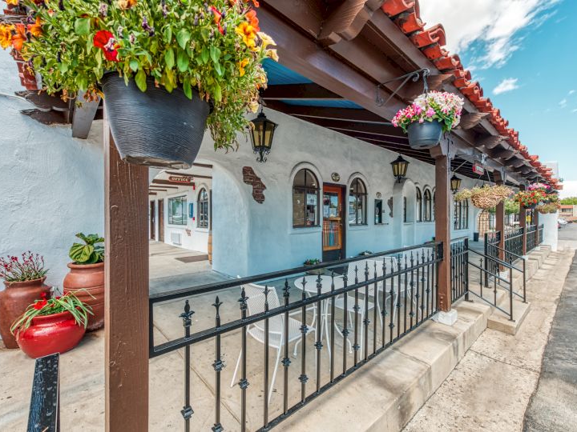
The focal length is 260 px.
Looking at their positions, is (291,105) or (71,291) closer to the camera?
(71,291)

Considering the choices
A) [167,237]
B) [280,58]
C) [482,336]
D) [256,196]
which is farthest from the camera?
[167,237]

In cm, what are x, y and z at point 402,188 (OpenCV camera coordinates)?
(331, -80, 762)

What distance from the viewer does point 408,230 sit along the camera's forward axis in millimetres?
8268

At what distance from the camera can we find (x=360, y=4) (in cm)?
148

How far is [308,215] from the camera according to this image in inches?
215

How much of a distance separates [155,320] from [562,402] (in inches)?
156

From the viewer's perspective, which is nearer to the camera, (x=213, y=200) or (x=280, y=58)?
(x=280, y=58)

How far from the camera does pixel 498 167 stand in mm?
5237

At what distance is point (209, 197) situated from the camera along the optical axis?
7246 mm

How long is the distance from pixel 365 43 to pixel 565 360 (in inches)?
154

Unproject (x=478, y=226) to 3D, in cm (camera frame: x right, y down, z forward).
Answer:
(1111, 59, 1538)

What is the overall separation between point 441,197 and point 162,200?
1049 centimetres

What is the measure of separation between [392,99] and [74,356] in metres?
3.87

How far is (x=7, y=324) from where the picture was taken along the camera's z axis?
94.8 inches

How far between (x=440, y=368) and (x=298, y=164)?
12.6 ft

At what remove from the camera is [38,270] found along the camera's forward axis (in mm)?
2714

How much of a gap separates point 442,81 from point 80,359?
4.05 m

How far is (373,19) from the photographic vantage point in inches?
69.0

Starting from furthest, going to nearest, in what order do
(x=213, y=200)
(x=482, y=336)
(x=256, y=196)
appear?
(x=213, y=200), (x=256, y=196), (x=482, y=336)

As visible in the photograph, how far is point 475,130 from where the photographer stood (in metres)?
3.78

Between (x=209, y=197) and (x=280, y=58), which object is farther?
(x=209, y=197)

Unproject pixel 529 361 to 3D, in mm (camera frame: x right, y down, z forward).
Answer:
(2539, 1537, 2781)
